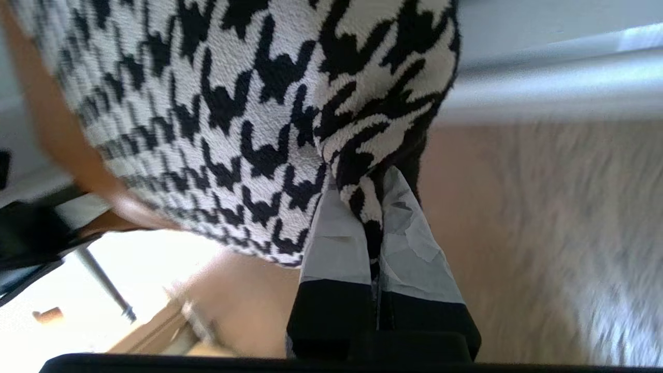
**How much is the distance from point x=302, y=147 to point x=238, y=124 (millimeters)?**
Approx. 37 mm

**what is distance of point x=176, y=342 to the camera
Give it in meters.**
Approx. 1.511 m

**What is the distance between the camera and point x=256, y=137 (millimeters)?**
Approx. 160 mm

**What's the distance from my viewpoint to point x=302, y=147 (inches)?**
Approx. 5.9 in

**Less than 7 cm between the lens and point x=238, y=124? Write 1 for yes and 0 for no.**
0

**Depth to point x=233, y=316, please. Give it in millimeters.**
Approx. 1055 mm

